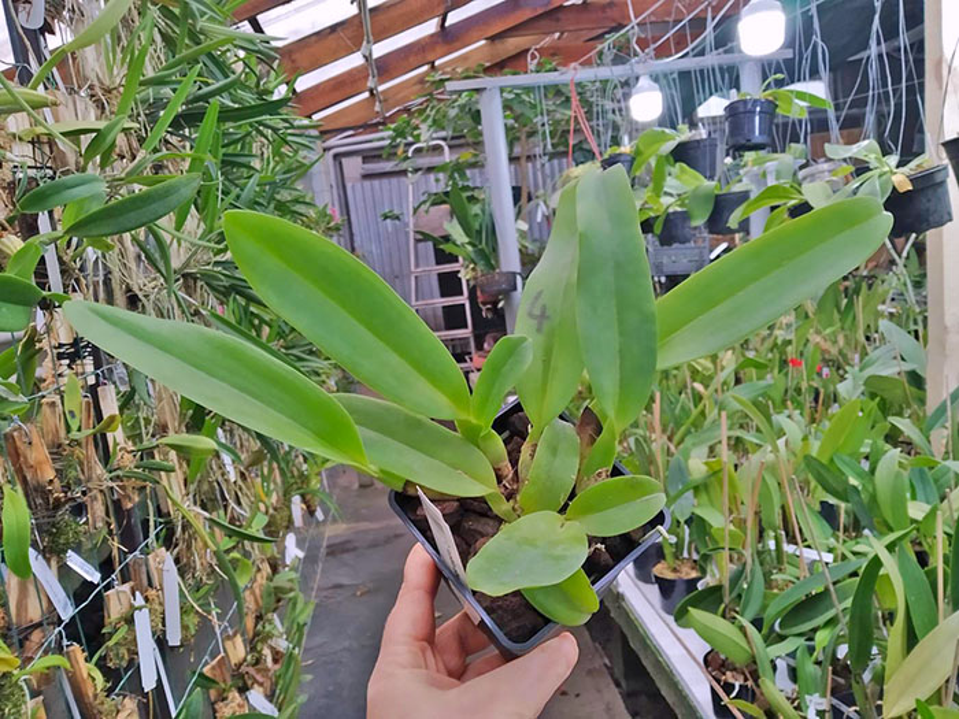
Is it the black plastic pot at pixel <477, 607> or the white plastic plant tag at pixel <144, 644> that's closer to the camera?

black plastic pot

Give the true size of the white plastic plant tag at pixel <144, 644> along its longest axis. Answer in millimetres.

96

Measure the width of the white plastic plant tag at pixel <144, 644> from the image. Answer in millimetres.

15

